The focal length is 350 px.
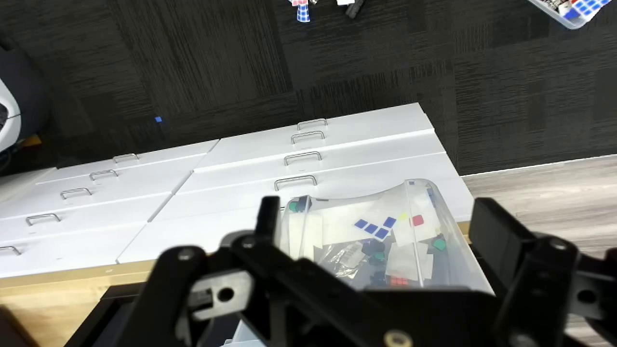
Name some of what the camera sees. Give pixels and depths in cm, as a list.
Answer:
- box (458,246): 38.9 cm

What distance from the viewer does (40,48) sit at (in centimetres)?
142.9

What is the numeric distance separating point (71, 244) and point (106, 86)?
2.722ft

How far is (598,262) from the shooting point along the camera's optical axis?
11.6 cm

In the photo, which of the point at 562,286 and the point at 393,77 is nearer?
the point at 562,286

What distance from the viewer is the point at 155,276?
97mm

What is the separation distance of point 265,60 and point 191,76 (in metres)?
0.317

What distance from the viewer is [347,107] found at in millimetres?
1428

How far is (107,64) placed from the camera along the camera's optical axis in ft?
4.709

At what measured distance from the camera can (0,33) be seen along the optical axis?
141.4cm

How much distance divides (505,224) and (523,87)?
4.714 feet

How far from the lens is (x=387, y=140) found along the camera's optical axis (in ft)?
3.417

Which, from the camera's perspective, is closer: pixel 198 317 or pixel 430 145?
pixel 198 317

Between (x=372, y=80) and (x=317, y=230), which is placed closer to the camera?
(x=317, y=230)

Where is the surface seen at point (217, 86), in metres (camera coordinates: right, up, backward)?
(-0.379, 0.357, -1.437)

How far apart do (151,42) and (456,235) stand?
54.25 inches

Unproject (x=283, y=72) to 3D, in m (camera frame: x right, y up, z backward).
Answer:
(-0.107, 0.402, -1.384)

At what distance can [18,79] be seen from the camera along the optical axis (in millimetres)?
1398
